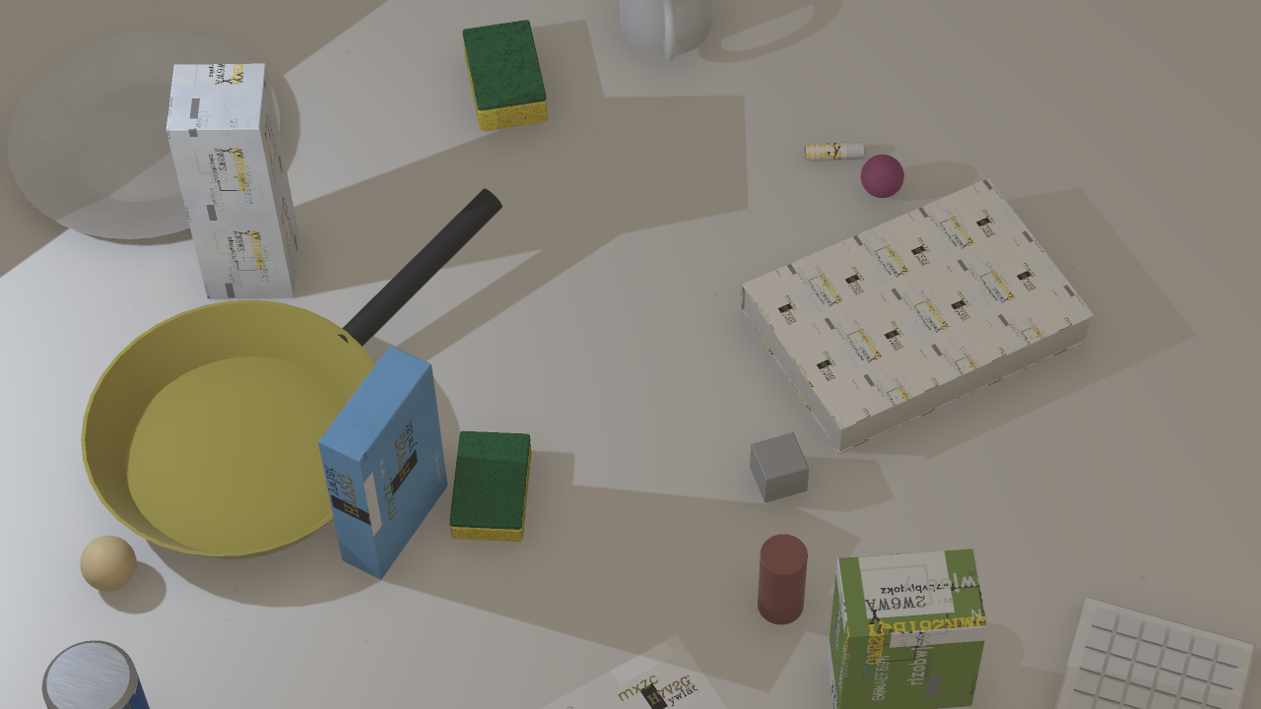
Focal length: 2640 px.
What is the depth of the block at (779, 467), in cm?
206.8
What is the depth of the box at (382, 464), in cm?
205.3
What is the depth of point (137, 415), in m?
2.11
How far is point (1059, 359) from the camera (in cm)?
213.9
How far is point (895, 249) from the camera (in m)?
2.16
